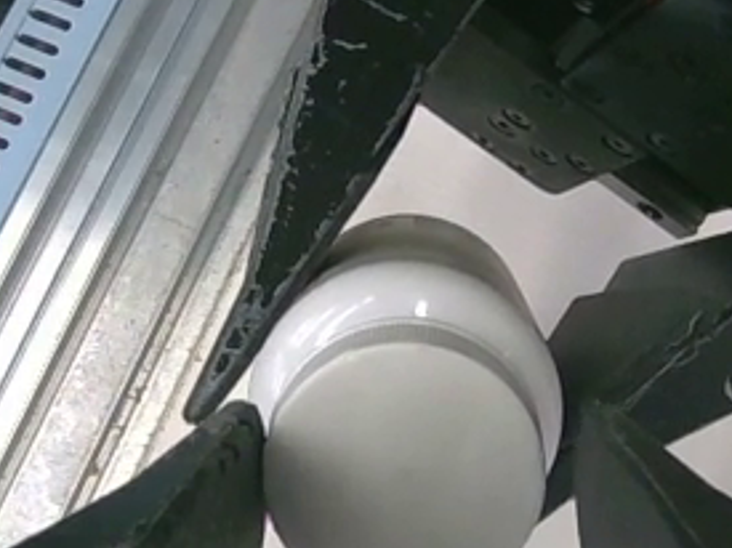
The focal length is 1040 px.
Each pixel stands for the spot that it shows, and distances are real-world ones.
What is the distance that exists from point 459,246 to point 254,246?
0.122 ft

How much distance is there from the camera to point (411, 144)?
41.0 centimetres

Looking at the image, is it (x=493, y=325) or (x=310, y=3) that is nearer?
(x=493, y=325)

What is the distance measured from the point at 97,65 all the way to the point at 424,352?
31.9 cm

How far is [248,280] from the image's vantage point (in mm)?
179

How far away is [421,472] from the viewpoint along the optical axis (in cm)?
13.9

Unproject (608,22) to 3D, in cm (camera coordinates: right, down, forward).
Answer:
(3.8, -3.9, 16.1)

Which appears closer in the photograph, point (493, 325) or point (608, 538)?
point (608, 538)

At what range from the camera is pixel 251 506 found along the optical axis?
0.133 meters

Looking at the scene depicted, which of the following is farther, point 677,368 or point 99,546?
point 677,368

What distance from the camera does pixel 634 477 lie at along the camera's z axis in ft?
0.361

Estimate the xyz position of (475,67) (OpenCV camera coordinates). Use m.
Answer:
(0.020, -0.036, 0.184)

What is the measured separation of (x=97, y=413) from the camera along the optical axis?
39.1cm

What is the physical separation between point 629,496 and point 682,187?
10.2 cm

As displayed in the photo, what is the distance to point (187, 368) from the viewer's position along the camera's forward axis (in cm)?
39.4

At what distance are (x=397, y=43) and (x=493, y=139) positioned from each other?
6.8 cm

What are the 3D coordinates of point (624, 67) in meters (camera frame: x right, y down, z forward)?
(0.038, -0.030, 0.150)

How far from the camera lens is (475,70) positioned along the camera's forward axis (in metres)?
0.184

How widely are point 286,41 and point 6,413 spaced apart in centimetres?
18.0

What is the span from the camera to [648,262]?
0.201 m

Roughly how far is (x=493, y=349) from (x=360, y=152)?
0.036 meters

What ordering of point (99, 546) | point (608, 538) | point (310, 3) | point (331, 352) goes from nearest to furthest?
point (99, 546), point (608, 538), point (331, 352), point (310, 3)

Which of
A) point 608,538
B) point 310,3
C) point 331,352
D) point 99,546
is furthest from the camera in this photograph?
point 310,3
